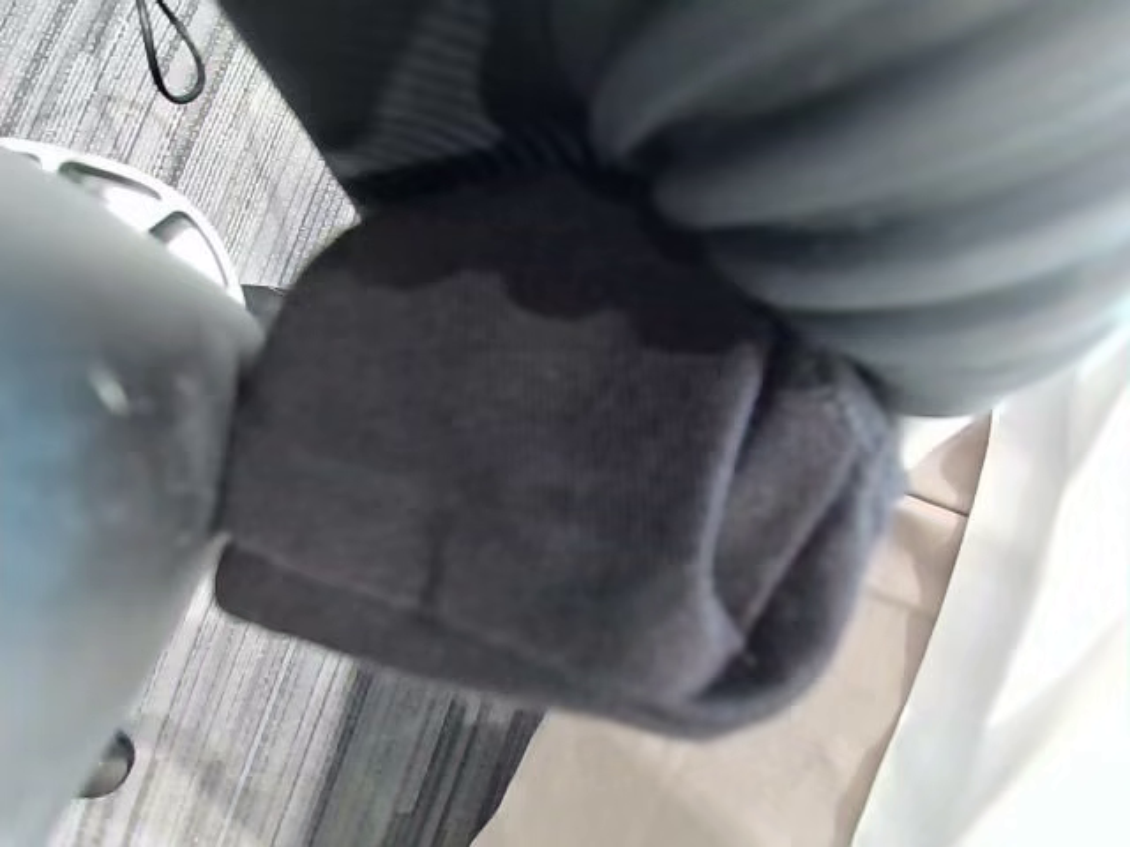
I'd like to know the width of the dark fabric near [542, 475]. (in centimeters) Best guess: 8.8cm.
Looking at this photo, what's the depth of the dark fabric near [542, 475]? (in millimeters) It's 69mm away.
